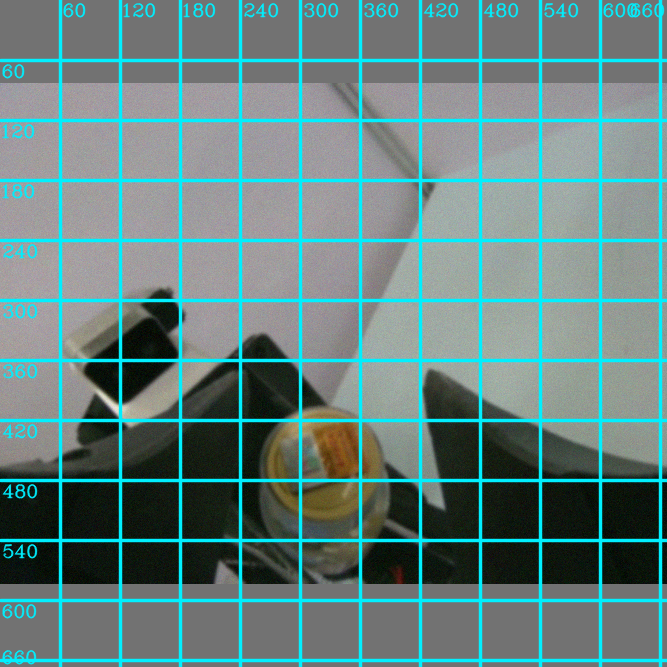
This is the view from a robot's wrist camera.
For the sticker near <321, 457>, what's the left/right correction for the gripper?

0.4 cm to the left

